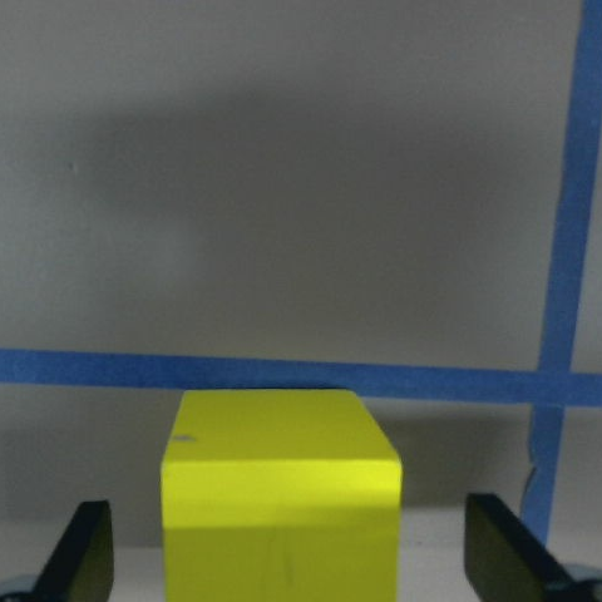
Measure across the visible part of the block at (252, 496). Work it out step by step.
Real size: about 4.7 cm
Endpoints: (162, 496), (399, 496)
Apparent size = 399 - 162 = 237 px
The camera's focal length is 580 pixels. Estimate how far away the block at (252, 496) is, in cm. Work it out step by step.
Distance = focal length * real size / apparent size = 580 * 4.7 / 237 = 11.5 cm
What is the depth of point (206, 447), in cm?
12.3
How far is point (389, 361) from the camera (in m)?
0.167
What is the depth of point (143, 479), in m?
0.170
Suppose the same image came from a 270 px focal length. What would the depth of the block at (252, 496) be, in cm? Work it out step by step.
Distance = focal length * real size / apparent size = 270 * 4.7 / 237 = 5.4 cm
